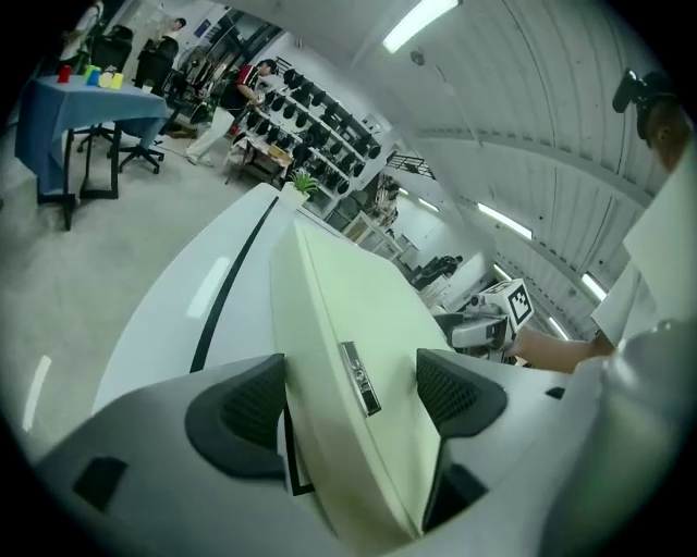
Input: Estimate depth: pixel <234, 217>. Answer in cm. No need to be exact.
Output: 19 centimeters
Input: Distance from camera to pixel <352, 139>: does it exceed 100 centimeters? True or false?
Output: True
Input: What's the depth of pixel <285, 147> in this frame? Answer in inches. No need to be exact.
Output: 81 inches
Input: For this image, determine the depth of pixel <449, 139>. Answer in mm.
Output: 2025 millimeters
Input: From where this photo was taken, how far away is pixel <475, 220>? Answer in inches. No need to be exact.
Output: 154 inches
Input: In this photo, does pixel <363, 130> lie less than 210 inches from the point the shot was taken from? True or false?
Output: True
